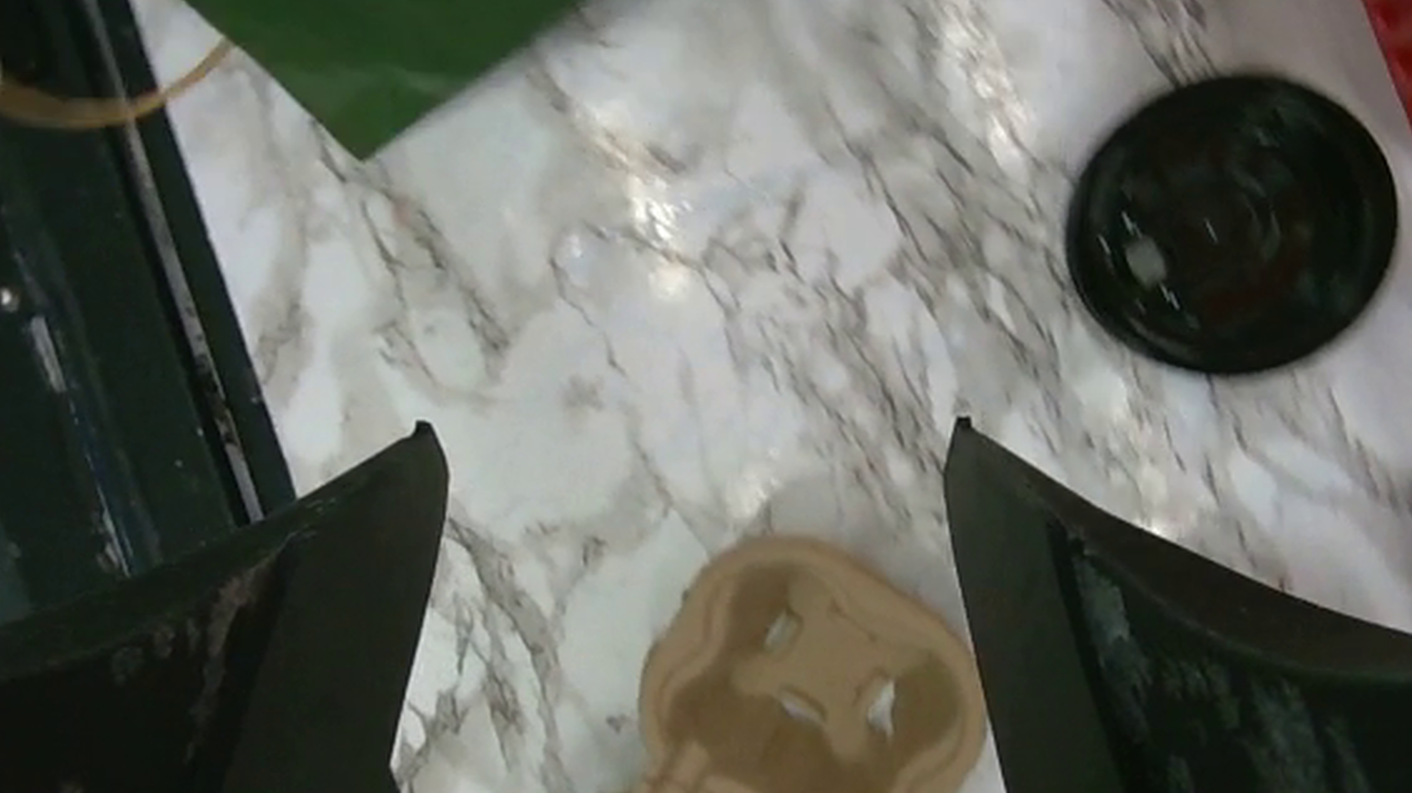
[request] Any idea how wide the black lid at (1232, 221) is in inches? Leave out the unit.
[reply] 3
